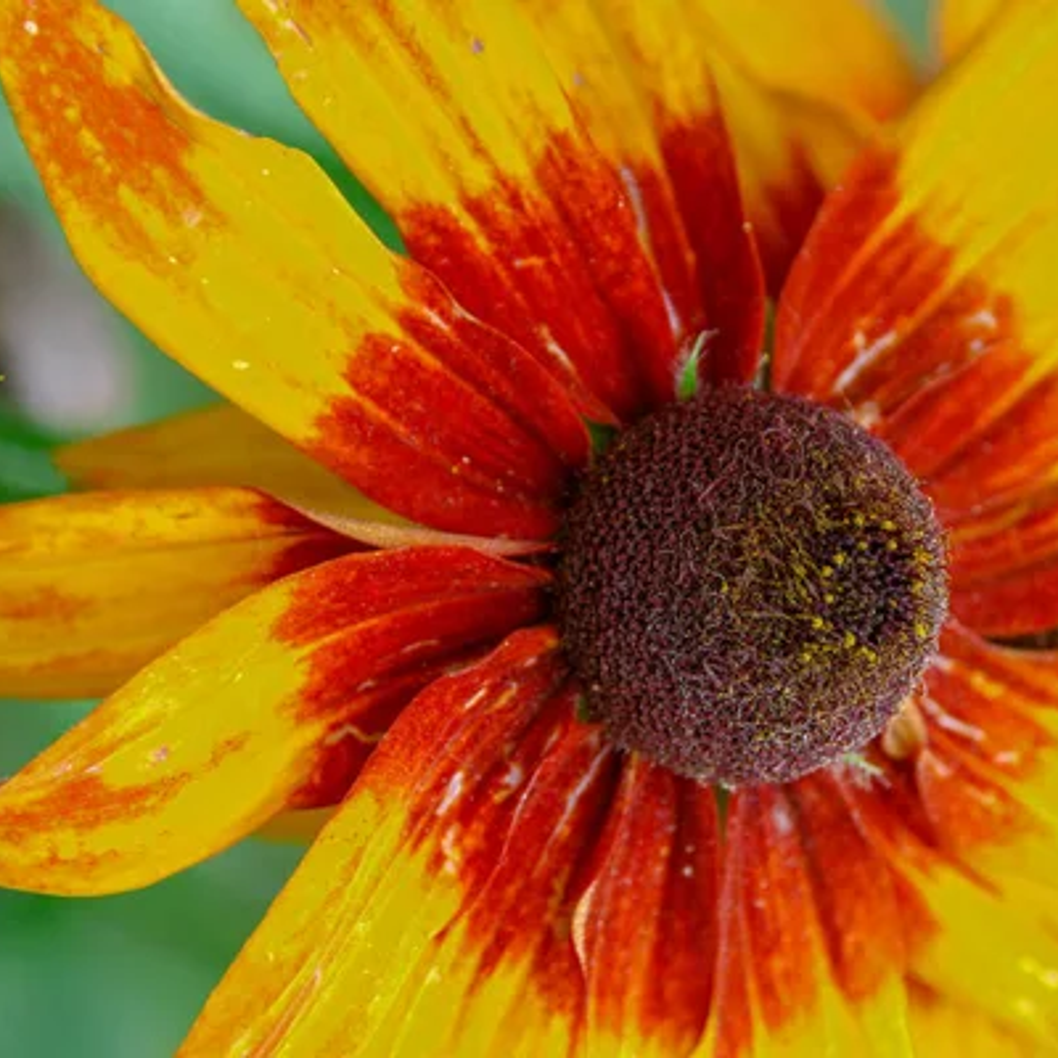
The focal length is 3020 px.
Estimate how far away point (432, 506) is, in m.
0.144
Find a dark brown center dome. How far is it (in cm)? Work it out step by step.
Position in the image: (749, 585)
Endpoints: (675, 771), (823, 411)
Apparent span = √((823 − 675)² + (771 − 411)²) = 389 px
Actual span ≈ 1.8 cm
Distance = focal length × actual span / apparent span = 3020 × 1.8 / 389 = 14.0 cm
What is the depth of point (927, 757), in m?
0.158
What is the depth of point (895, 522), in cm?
14.3
